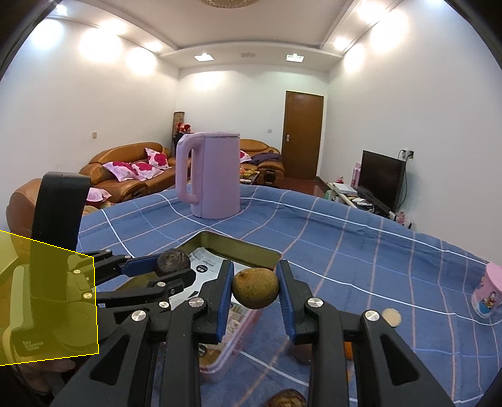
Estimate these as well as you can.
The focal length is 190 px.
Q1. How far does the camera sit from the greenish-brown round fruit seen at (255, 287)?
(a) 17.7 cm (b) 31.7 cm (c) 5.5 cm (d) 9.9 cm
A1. d

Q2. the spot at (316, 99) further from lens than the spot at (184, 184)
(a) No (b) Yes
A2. b

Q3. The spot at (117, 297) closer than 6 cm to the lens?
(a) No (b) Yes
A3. a

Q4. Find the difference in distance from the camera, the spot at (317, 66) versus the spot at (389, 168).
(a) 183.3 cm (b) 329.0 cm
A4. a

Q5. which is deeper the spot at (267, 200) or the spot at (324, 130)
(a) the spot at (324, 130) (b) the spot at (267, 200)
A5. a

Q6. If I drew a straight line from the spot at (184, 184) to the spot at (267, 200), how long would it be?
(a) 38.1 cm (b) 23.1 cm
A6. b

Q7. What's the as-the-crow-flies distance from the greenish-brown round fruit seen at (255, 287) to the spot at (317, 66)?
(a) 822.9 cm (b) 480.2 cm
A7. b

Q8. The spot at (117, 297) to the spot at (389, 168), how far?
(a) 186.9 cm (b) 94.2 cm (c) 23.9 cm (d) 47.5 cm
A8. a

